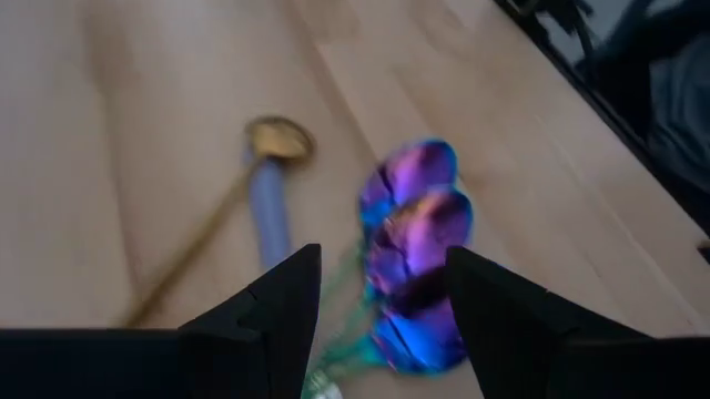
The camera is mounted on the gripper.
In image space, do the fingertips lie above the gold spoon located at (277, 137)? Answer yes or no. no
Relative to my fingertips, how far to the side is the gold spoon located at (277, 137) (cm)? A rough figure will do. 6 cm to the left
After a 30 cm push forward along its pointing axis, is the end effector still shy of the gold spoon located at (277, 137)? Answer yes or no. no
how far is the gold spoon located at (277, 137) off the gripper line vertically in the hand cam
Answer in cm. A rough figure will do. 2 cm up
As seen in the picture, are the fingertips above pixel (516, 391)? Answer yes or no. yes
